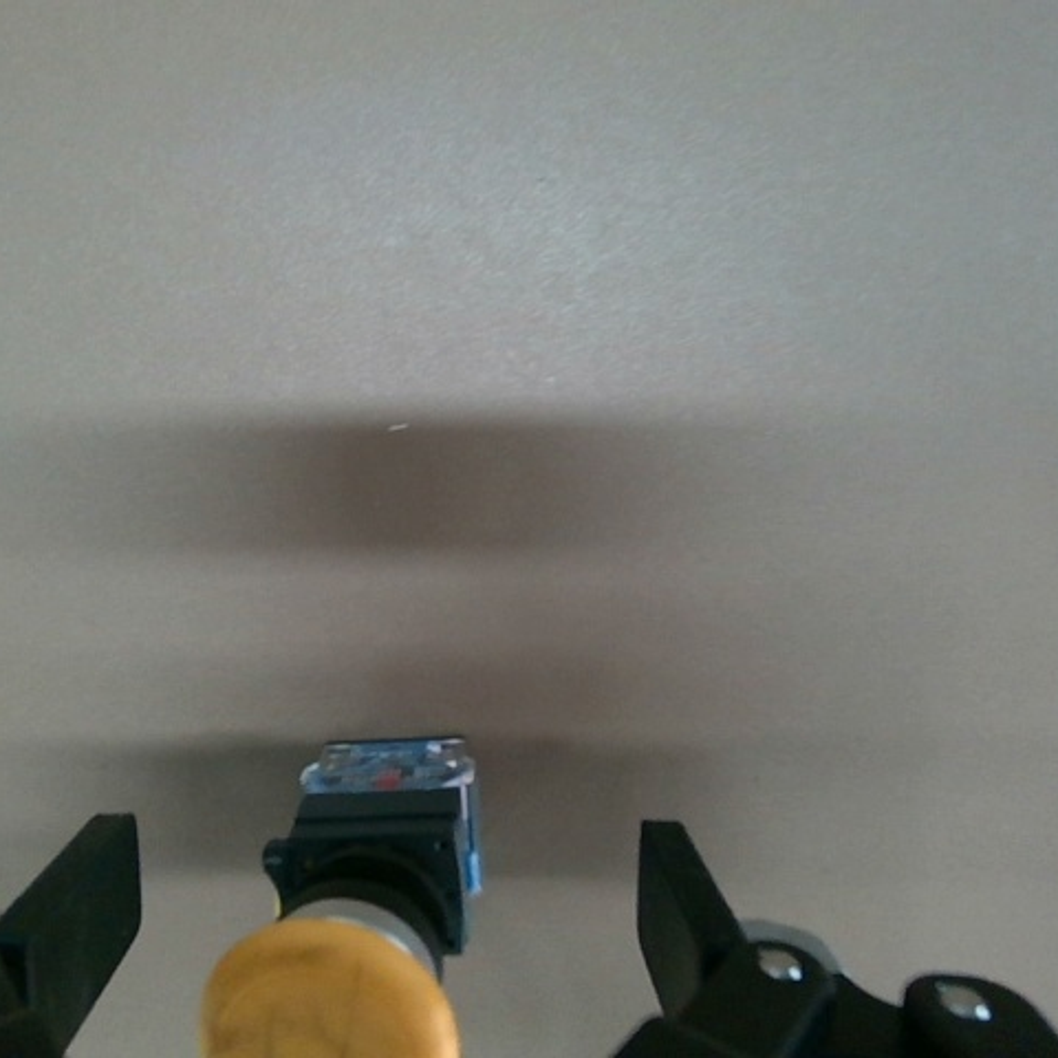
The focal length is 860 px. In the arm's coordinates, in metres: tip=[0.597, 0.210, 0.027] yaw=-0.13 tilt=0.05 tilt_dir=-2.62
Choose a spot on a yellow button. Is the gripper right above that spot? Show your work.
Yellow button: at (336, 986)
Spot straight below the gripper: (396, 842)
Error right in the image ≈ -0.003 m
Error up in the image ≈ 0.004 m
Image right, in the arm's axes = (cos(yaw), sin(yaw)) = (cos(-0.13), sin(-0.13)) = (0.992, -0.130)
Image up, in the arm's axes = (-sin(yaw), cos(yaw)) = (0.130, 0.992)
Move = error right × image right + error up × image up = -0.003 × (0.992, -0.130) + 0.004 × (0.130, 0.992) = (-0.002, 0.004) m
Target = tip + move = (0.597, 0.210) + (-0.002, 0.004) = (0.595, 0.214) m
Distance to move = √((-0.002)² + 0.004²) = 0.004 m
Lined up (within 0.02 m)? 0.004 < 0.02, so yes
